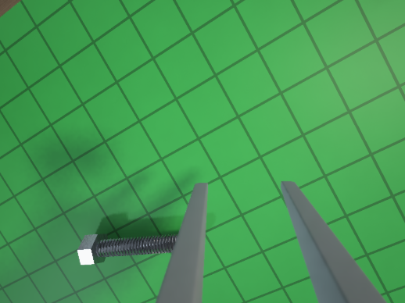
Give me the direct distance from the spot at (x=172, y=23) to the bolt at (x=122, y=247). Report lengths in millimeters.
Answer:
Approximately 202 millimeters
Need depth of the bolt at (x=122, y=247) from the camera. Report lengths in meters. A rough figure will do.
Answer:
Approximately 0.22 meters
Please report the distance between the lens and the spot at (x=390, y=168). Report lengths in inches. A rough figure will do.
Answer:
Approximately 7 inches
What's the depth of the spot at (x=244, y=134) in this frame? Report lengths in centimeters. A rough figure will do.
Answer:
Approximately 20 centimeters
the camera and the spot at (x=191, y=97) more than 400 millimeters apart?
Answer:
No
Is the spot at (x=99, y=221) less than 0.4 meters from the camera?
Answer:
Yes
